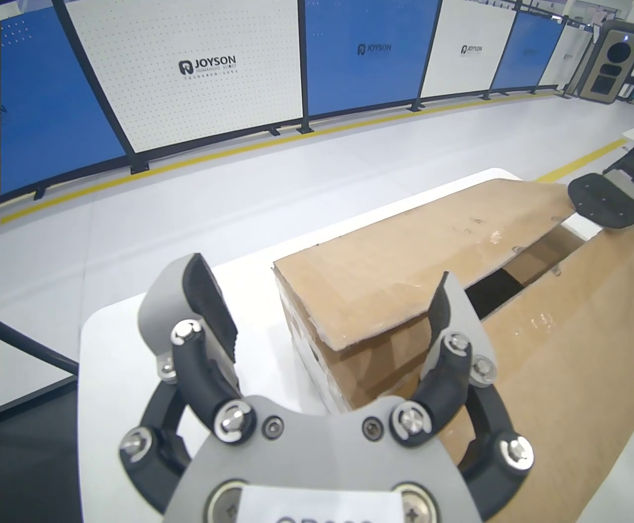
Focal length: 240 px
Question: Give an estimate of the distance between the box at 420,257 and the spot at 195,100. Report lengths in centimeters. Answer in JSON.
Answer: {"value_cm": 220.0}

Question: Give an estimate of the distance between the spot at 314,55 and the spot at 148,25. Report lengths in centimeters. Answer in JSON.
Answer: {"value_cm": 118.1}

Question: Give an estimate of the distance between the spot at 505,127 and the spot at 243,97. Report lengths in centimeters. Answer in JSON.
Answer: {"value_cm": 275.9}

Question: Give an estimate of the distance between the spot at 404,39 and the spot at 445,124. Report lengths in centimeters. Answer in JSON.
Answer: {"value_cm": 90.0}

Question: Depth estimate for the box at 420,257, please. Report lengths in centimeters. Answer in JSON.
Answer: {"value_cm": 18.8}

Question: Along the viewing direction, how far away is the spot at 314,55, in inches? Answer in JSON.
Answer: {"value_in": 73.8}

